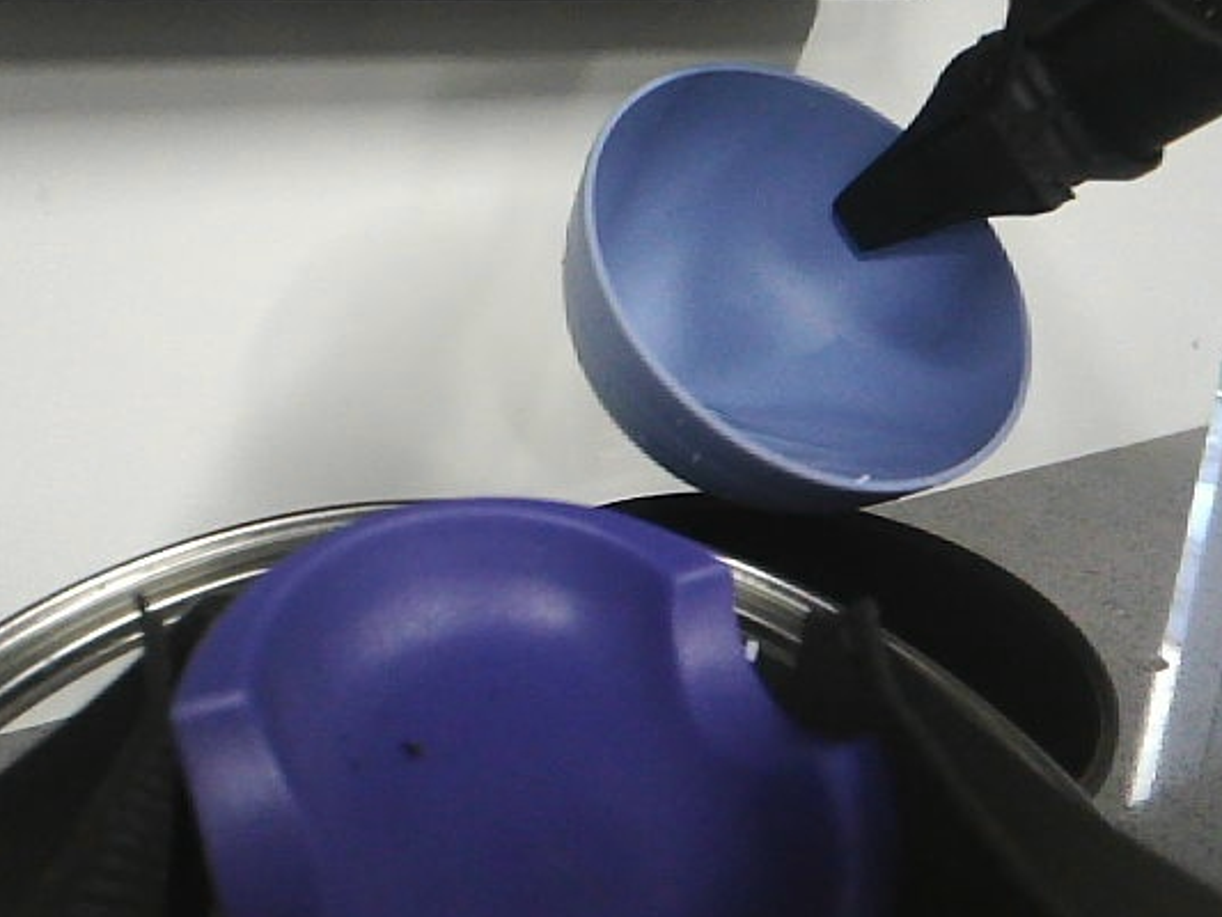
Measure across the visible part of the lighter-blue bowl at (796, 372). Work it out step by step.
Physical size ≈ 13.8 cm
Edge pixels: (610, 122), (951, 479)
Size in the image = √((951 - 610)² + (479 - 122)²) = 494 px
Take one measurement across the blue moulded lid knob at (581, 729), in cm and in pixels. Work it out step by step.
Physical size ≈ 4.9 cm
Edge pixels: (175, 729), (801, 729)
Size in the image = 801 - 175 = 626 px
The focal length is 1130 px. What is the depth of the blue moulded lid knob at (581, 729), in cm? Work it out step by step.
Depth = focal length · physical size / size in the image = 1130 · 4.9 / 626 = 8.8 cm
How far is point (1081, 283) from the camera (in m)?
0.691
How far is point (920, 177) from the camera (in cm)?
35.5
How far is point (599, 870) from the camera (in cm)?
9.0
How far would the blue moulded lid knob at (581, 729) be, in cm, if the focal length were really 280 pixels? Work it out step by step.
Depth = focal length · physical size / size in the image = 280 · 4.9 / 626 = 2.2 cm
